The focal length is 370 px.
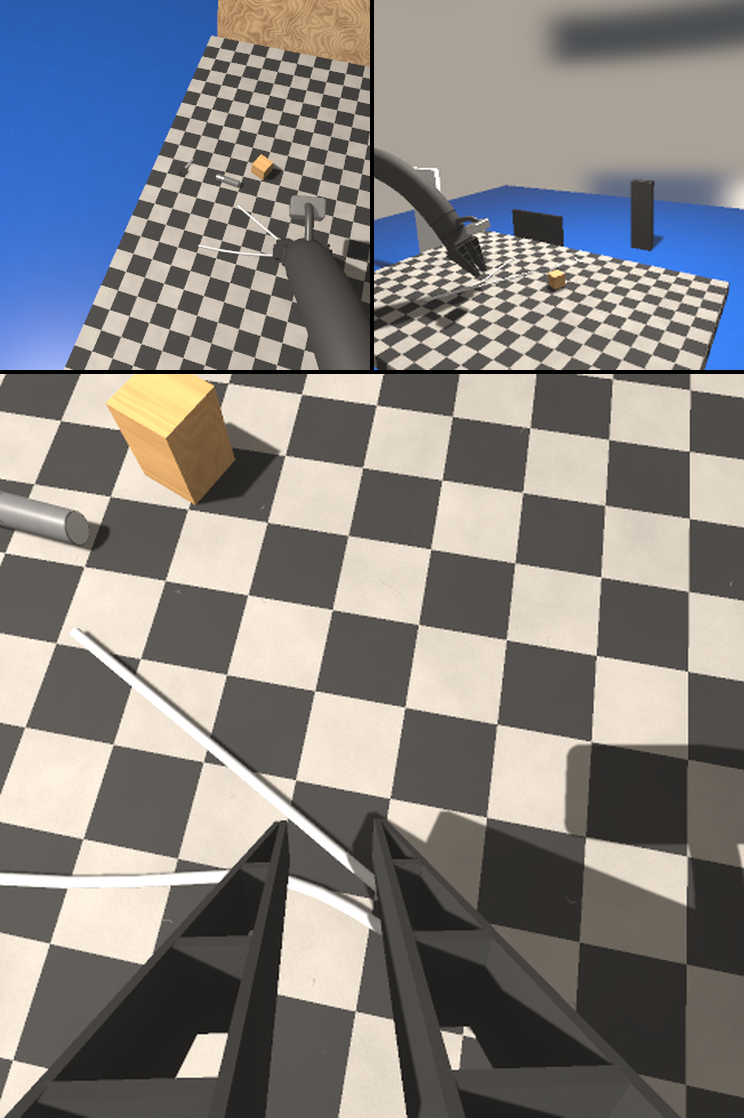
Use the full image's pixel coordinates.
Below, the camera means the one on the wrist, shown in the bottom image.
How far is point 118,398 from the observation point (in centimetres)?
14.0

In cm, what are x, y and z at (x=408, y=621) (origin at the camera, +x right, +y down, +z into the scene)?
(1.5, -5.6, 16.8)

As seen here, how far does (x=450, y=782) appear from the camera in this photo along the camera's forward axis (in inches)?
6.12

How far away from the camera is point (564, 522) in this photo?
0.611 feet

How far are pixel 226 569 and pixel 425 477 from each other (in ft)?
0.354

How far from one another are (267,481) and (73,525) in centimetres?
9.1

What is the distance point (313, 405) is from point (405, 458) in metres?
0.057

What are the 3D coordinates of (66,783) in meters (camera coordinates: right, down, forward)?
(-0.127, 0.016, 0.139)

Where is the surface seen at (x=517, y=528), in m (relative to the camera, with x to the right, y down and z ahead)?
(0.067, -0.104, 0.183)

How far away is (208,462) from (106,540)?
61 millimetres

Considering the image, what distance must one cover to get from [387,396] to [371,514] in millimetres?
72

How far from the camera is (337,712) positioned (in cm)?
15.6

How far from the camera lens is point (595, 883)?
15.3cm

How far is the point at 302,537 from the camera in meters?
0.172

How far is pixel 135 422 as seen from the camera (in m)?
0.140

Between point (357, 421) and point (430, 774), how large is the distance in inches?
7.22

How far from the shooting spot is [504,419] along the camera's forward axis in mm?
196

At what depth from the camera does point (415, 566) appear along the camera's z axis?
174 millimetres
